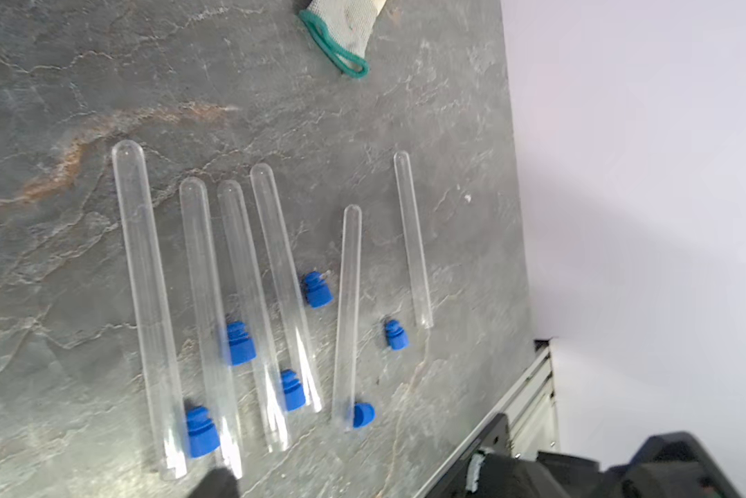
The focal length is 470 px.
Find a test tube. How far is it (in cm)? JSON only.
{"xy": [126, 156], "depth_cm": 21.5}
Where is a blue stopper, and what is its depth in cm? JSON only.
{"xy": [315, 285], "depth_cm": 30.8}
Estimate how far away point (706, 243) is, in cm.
60.5
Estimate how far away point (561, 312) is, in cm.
71.4
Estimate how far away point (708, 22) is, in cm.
57.6
